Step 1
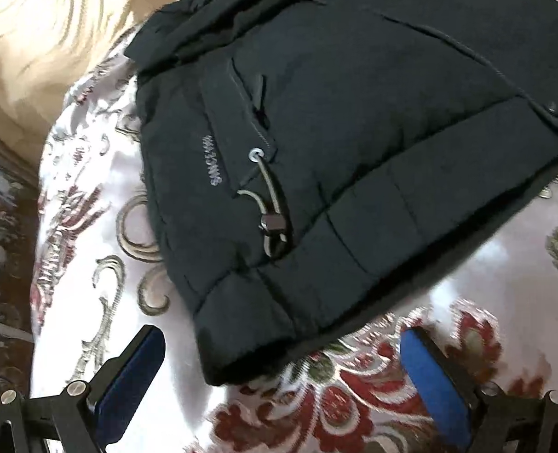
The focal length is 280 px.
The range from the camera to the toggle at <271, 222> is 12.5 centimetres.
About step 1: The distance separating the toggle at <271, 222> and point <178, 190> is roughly 7.8 centimetres.
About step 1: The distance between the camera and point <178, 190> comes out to 17.1 centimetres.
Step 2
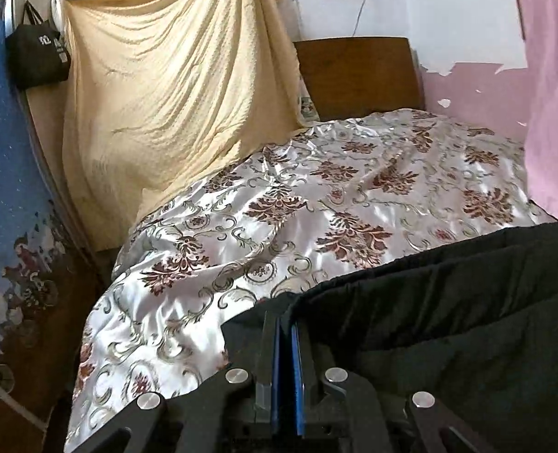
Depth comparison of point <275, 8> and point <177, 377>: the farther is point <275, 8>.
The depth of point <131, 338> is 39.2 centimetres.
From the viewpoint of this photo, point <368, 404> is 5.8 centimetres away.
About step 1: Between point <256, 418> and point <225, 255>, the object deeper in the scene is point <225, 255>.
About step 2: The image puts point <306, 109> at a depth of 143.6 centimetres.
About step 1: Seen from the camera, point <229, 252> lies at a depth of 13.3 centimetres.
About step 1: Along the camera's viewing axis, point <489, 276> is 9.9 centimetres out.
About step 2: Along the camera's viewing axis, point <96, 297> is 100.5 centimetres out.
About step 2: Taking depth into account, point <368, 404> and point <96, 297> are 126.7 centimetres apart.
